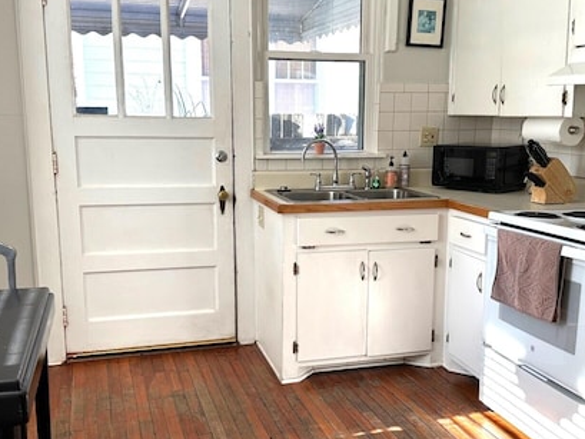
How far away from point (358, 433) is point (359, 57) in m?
2.12

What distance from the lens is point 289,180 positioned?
3768 millimetres

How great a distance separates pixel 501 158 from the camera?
135 inches

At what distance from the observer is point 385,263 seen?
333 centimetres

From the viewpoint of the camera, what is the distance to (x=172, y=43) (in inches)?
140

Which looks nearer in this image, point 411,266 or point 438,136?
point 411,266

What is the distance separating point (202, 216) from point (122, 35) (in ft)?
3.39

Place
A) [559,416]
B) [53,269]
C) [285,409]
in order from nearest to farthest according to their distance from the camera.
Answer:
1. [559,416]
2. [285,409]
3. [53,269]

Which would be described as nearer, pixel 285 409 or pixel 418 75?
pixel 285 409

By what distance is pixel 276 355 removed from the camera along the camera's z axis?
339 cm

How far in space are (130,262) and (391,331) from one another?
1446mm

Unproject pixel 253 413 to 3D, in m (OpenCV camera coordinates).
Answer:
(-0.17, 0.87, 2.95)

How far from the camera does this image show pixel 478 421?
288 centimetres

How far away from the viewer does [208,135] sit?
144 inches

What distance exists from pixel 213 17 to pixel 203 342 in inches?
70.3

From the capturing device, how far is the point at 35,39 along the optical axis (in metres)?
3.36

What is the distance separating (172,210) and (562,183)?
2020 mm

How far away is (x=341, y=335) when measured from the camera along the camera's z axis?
11.0 feet

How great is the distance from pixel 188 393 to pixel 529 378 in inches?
61.3

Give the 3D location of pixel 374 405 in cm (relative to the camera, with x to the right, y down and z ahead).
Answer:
(38, 86, 305)

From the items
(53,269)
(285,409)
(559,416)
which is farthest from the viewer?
(53,269)

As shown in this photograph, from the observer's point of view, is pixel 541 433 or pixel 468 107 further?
pixel 468 107

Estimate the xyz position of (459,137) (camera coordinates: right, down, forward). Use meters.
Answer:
(1.01, -0.49, 4.01)
